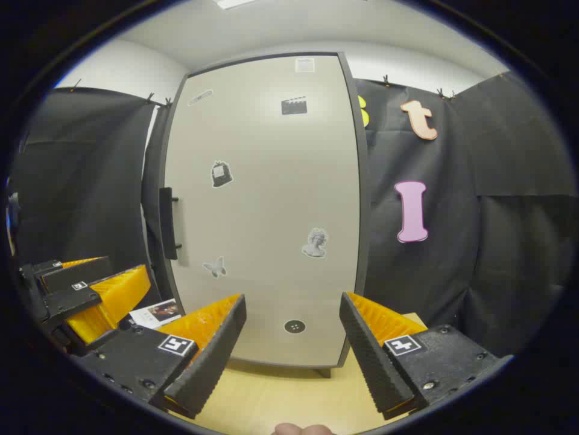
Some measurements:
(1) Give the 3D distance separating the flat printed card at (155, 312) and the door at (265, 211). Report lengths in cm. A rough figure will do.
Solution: 65 centimetres
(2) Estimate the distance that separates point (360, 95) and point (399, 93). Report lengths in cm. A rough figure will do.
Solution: 24 centimetres
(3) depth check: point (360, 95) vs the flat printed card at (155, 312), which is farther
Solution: Point (360, 95)
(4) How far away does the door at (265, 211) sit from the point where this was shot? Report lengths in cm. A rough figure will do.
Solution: 29 centimetres
